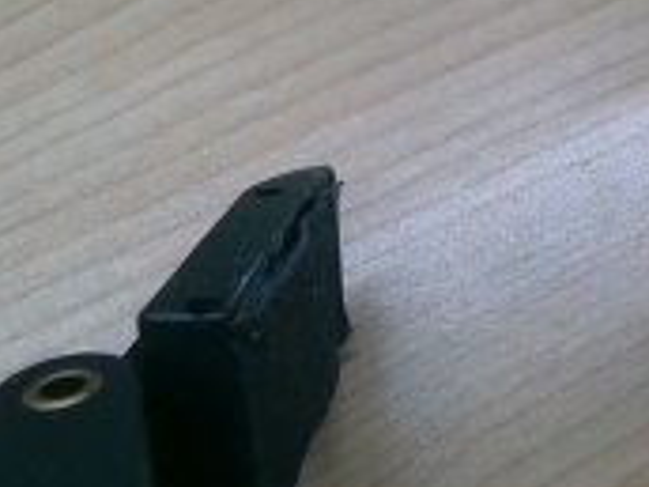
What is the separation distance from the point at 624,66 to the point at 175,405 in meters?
0.086

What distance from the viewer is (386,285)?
0.363 feet

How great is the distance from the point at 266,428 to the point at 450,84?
6.9 centimetres

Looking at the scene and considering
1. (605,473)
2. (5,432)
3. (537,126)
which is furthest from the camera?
(537,126)

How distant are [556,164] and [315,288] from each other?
0.157 feet

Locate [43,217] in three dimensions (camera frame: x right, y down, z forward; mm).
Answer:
(-39, -4, 125)

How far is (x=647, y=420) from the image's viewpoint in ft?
0.316

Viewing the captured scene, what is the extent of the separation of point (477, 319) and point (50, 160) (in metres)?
0.067

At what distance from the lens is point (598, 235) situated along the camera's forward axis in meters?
0.108

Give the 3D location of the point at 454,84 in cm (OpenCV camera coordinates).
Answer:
(2.0, -2.4, 12.3)

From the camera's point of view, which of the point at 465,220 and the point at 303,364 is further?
the point at 465,220

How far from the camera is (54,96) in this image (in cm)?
13.5

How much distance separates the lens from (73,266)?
120 millimetres

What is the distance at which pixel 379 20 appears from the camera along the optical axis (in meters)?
0.131

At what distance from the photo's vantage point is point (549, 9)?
0.127 m

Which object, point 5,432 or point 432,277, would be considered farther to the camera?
point 432,277

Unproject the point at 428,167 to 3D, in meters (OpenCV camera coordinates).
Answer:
(0.015, -0.011, 0.118)

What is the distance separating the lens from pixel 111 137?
5.09 inches

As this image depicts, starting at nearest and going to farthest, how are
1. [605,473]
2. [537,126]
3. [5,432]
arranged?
[5,432] → [605,473] → [537,126]

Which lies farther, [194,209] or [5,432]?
[194,209]

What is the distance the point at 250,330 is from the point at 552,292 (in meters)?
0.052

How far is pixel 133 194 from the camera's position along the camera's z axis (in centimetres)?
12.4
